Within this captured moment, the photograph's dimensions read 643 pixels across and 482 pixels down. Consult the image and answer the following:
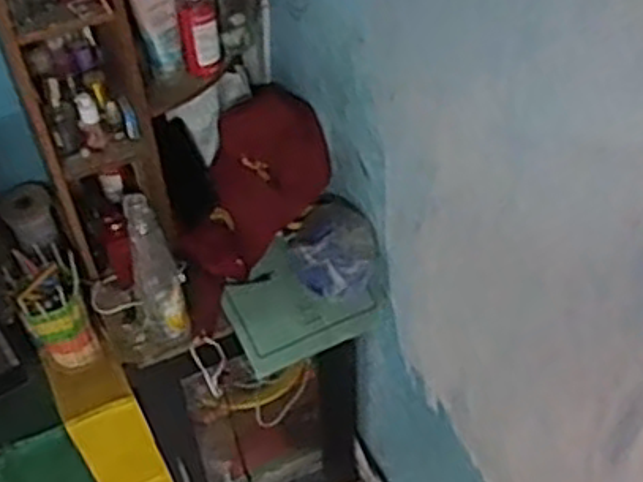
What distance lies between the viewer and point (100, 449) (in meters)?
1.431

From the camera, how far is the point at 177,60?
130.7cm

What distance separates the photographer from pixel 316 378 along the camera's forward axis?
1697 millimetres

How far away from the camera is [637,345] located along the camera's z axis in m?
0.818

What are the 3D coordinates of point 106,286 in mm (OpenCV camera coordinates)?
(-336, 72, 1430)

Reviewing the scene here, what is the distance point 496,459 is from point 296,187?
1.742ft

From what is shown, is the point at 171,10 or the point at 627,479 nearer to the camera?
the point at 627,479

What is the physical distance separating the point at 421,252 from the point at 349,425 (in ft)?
2.200

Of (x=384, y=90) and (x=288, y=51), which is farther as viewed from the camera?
(x=288, y=51)

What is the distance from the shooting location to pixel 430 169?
111.7 centimetres

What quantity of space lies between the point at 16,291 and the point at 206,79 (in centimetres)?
41.1

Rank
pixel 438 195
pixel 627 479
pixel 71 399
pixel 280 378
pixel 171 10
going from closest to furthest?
pixel 627 479 → pixel 438 195 → pixel 171 10 → pixel 71 399 → pixel 280 378

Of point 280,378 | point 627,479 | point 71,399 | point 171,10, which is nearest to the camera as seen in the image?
point 627,479

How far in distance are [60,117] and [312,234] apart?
40.7cm

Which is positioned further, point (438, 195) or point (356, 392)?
point (356, 392)

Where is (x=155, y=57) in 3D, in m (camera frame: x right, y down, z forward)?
(-0.231, -0.255, 1.292)

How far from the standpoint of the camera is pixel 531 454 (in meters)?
1.115

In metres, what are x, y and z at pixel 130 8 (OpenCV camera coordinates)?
(-0.252, -0.306, 1.227)

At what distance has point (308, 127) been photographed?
1.456 meters

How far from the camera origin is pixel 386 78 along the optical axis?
113.7cm

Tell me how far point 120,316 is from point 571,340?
0.760 metres

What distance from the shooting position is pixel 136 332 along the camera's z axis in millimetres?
1343

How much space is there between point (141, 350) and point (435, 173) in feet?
1.722
